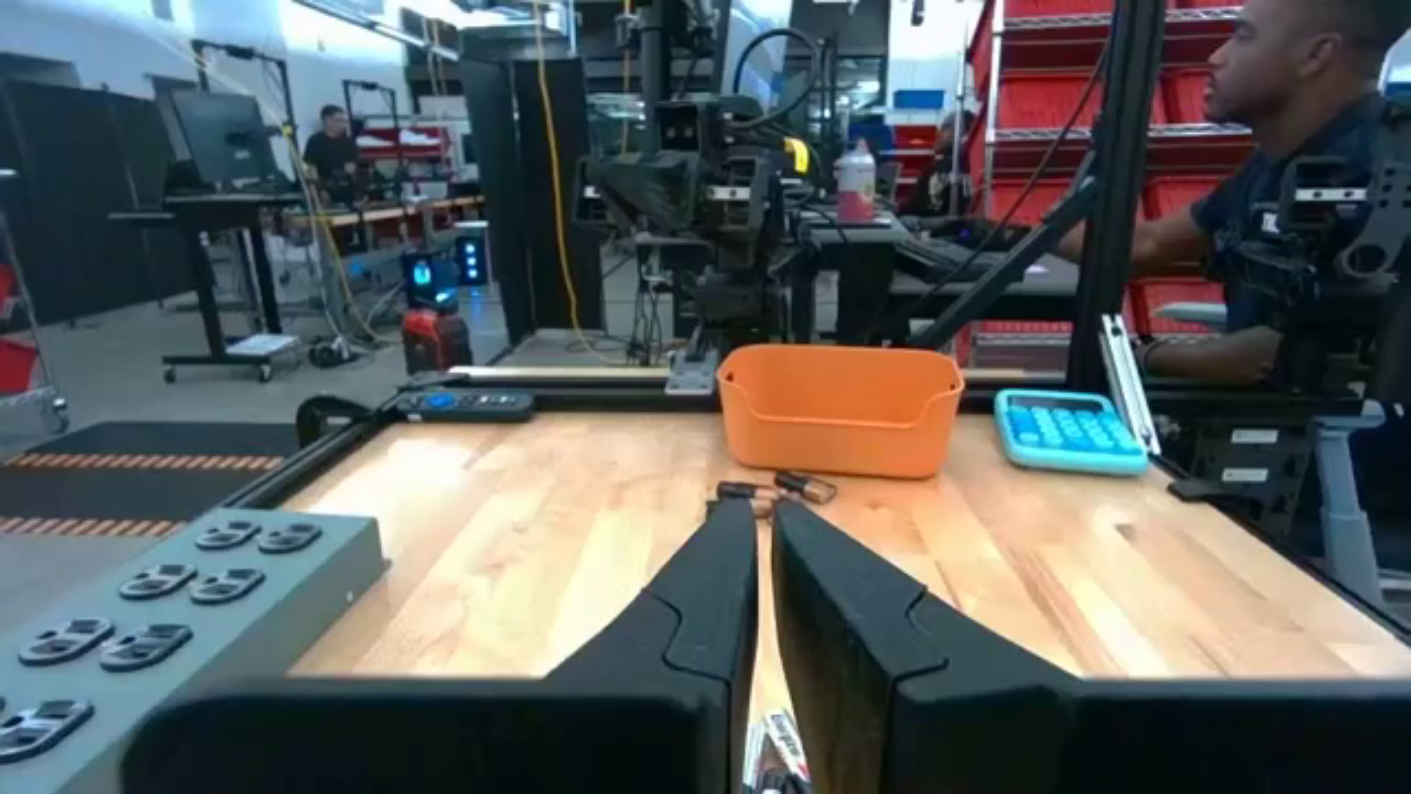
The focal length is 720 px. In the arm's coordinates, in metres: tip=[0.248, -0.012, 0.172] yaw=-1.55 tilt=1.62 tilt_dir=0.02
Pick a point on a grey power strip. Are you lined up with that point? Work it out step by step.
Grey power strip: pixel (256, 629)
Where the gripper would land if lowered straight down: below the image
Gap right in the image ≈ -0.239 m
Gap up in the image ≈ 0.200 m
Image right, in the arm's axes = (cos(yaw), sin(yaw)) = (cos(-1.55), sin(-1.55)) = (0.021, -1.000)
Image up, in the arm's axes = (-sin(yaw), cos(yaw)) = (1.000, 0.021)
Move = gap right × image right + gap up × image up = -0.239 × (0.021, -1.000) + 0.200 × (1.000, 0.021) = (0.195, 0.243) m
New position = tip + move = (0.248, -0.012) + (0.195, 0.243) = (0.443, 0.231) m
Length of the move = √(0.195² + 0.243²) = 0.312 m
Lined up (within 0.02 m)? 0.312 ≥ 0.02, so no
